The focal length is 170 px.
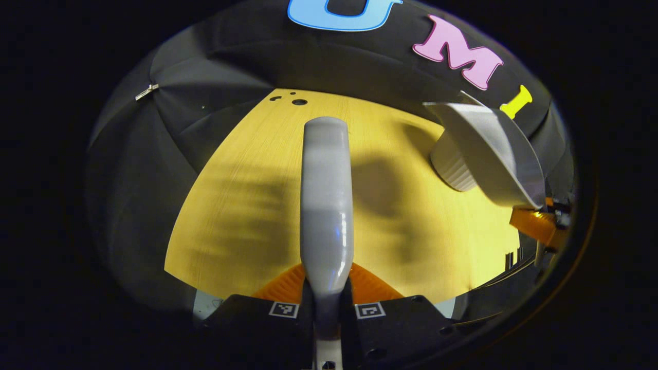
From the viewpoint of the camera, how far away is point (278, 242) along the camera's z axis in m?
0.236

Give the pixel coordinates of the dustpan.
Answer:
(493, 153)

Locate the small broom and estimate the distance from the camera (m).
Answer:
[327, 195], 0.112 m

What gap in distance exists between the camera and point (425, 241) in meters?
0.271

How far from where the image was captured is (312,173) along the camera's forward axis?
4.58 inches

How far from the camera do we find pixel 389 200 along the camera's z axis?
0.318 m

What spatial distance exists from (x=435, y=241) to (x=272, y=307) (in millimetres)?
333

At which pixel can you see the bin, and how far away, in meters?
(452, 166), 0.340 meters

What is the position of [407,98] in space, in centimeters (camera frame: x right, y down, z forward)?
(32.6, -41.8, 52.9)

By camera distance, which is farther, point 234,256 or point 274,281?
point 234,256

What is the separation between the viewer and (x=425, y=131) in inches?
21.11

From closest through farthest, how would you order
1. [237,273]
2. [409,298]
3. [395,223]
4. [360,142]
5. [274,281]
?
[409,298]
[274,281]
[237,273]
[395,223]
[360,142]

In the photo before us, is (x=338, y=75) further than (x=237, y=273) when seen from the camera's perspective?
Yes

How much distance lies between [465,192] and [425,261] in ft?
1.005

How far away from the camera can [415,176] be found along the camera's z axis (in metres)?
0.371

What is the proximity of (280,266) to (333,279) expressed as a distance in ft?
0.508

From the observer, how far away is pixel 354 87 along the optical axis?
0.535 metres

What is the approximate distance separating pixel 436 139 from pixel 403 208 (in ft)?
1.406

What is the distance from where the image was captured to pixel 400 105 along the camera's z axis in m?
0.576

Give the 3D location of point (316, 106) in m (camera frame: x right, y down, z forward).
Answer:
(-0.042, -0.318, 0.505)

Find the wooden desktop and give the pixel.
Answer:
(246, 205)
